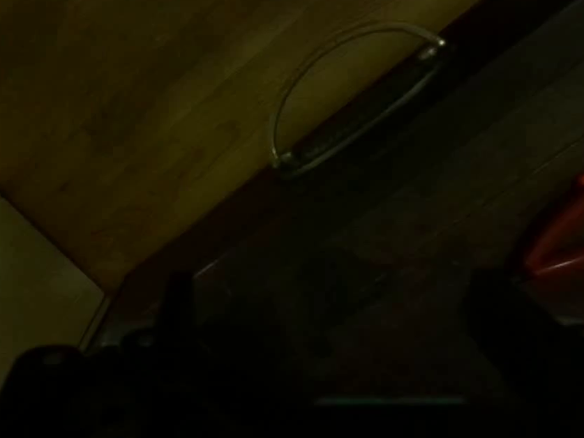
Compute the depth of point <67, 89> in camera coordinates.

About 96.5 cm.

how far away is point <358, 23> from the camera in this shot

93.9 cm, roughly.

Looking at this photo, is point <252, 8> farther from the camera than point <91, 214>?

No.

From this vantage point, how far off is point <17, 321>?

It's about 86.6 cm away.

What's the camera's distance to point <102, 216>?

Approximately 108.2 cm.

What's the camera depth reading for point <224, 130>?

About 101.2 cm from the camera.

